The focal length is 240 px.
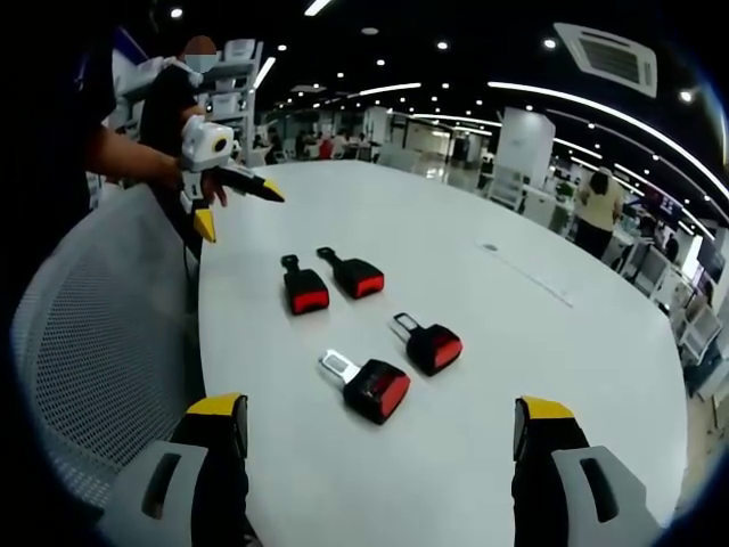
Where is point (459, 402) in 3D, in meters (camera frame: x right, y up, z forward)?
(0.087, -0.120, 0.211)

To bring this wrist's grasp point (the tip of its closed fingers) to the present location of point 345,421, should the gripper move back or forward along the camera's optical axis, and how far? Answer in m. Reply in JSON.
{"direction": "forward", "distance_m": 0.064}

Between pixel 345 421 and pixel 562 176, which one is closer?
pixel 345 421

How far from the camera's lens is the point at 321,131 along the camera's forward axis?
5.324 meters

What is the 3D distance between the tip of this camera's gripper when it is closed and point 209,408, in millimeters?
91

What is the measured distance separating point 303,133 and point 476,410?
261.95 inches

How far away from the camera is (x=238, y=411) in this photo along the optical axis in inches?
3.40

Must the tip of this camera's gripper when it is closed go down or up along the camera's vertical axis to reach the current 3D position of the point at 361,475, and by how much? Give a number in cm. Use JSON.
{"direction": "down", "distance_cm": 9.1}

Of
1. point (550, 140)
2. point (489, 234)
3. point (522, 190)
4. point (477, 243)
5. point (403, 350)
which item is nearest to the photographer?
point (403, 350)

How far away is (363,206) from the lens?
70.0 cm

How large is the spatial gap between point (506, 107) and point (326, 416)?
5782mm

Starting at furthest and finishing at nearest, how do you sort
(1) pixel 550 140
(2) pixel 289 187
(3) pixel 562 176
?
(3) pixel 562 176
(1) pixel 550 140
(2) pixel 289 187

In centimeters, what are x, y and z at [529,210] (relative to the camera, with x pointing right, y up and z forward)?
(181.5, 85.1, 229.0)

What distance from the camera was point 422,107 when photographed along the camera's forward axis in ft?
16.252

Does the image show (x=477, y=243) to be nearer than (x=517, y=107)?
Yes

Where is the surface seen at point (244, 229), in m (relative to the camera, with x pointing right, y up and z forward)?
(-0.302, 0.128, 0.505)

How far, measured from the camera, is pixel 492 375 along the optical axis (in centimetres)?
24.0

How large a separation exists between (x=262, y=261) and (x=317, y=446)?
0.324 metres

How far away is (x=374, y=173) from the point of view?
1.256 metres

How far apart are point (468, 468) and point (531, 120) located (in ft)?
17.970

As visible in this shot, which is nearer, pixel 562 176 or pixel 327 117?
pixel 562 176

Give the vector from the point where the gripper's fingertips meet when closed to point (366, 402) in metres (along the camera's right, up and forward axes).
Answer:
(-0.009, -0.040, 0.063)

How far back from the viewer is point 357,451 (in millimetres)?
166

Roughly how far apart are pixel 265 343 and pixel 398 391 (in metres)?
0.156

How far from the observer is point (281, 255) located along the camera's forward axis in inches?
16.37

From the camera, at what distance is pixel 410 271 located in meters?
0.409

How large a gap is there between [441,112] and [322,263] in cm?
640.2
